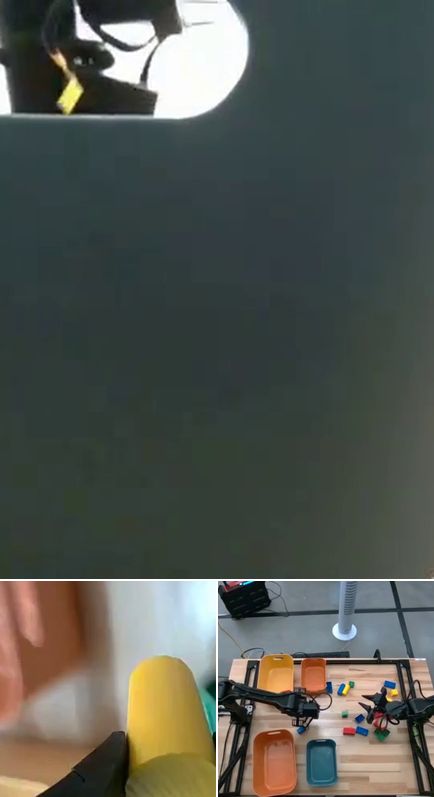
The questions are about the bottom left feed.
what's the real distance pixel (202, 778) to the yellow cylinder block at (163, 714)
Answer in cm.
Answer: Approximately 2.2 cm.
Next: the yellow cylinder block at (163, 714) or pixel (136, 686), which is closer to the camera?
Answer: The nearer one is the yellow cylinder block at (163, 714).
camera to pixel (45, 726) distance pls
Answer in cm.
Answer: I'd estimate 29.6 cm.
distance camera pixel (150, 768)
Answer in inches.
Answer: Looks like 3.2 in.
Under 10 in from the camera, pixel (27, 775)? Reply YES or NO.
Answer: YES
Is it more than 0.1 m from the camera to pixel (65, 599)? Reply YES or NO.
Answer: YES
